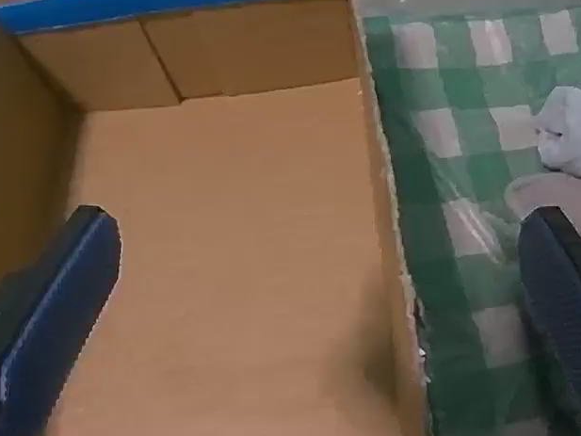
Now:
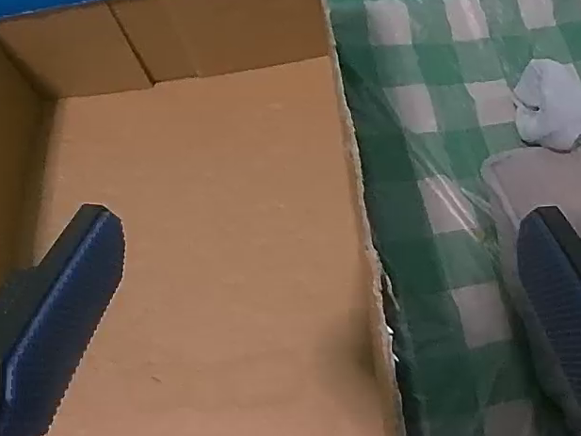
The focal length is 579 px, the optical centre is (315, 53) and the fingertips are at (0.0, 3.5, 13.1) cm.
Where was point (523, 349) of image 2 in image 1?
[540, 368]
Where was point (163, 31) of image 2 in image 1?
[194, 49]
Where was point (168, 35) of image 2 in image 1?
[199, 53]
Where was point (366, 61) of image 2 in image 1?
[393, 84]
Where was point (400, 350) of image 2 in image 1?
[427, 369]
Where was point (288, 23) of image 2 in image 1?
[319, 45]
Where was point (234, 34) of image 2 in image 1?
[256, 57]
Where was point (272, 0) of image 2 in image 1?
[304, 22]
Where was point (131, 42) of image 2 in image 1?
[160, 59]
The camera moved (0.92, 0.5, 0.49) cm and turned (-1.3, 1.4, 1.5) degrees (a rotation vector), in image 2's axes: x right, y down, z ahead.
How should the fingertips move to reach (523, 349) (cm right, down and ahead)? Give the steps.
In image 1: (540, 368)
Lens distortion: too large to triangulate
Depth by eye ≈ 26.7 cm
Right of the camera ≈ 11.2 cm
Down from the camera ≈ 15.9 cm
Offset = (right, down, depth) − fingertips = (11.2, 15.9, 26.7) − (0.0, 3.5, 13.1) = (11.2, 12.4, 13.6) cm
Between the fingers? no
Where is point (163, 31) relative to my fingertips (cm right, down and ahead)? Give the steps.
In image 1: (194, 49)
Lens distortion: too large to triangulate
Depth by eye ≈ 34.9 cm
Right of the camera ≈ -9.4 cm
Down from the camera ≈ -1.3 cm
Offset = (right, down, depth) − fingertips = (-9.4, -1.3, 34.9) − (0.0, 3.5, 13.1) = (-9.4, -4.8, 21.8) cm
Between the fingers? no
